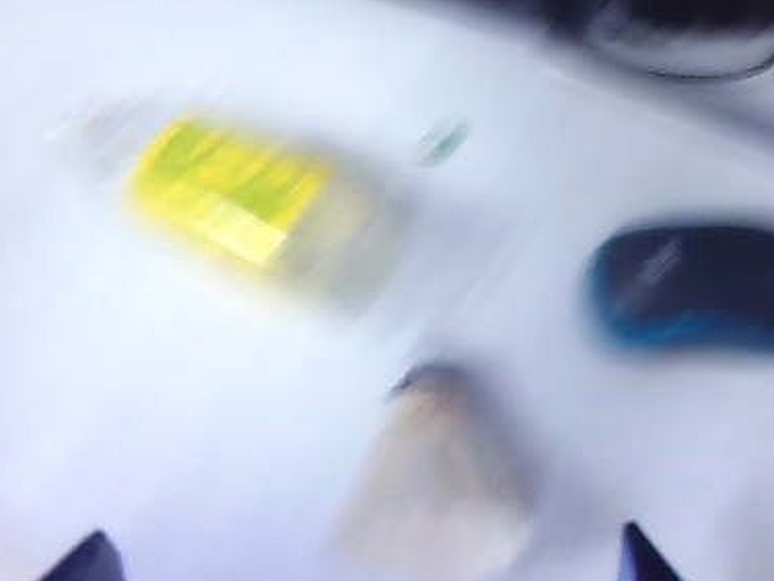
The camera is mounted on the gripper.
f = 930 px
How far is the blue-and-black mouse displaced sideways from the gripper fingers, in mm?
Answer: right: 82 mm
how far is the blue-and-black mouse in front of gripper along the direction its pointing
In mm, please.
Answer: 214 mm
